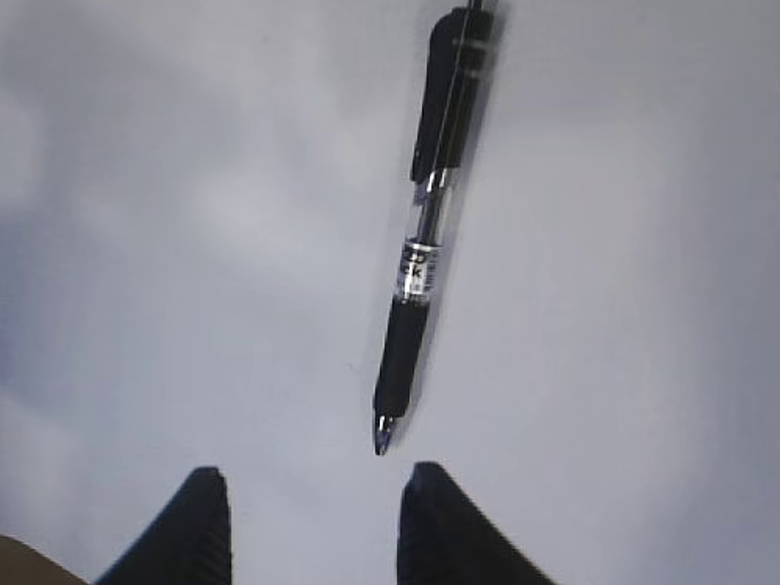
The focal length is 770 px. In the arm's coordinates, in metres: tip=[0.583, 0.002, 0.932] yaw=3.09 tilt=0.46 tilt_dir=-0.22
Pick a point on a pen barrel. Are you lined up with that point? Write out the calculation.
Pen barrel: at (408, 316)
Where the gripper would land: (488, 275)
Error right in the picture ~ -0.020 m
Error up in the picture ~ -0.013 m
Picture right, in the arm's axes = (cos(yaw), sin(yaw)) = (cos(3.09), sin(3.09)) = (-0.999, 0.052)
Picture up, in the arm's axes = (-sin(yaw), cos(yaw)) = (-0.052, -0.999)
Move = error right * picture right + error up * picture up = -0.020 * (-0.999, 0.052) + (-0.013) * (-0.052, -0.999) = (0.021, 0.012) m
Target = tip + move = (0.583, 0.002) + (0.021, 0.012) = (0.604, 0.014) m
Distance to move = sqrt(0.021**2 + 0.012**2) = 0.024 m
Lined up (within 0.02 m)? 0.024 >= 0.02, so no
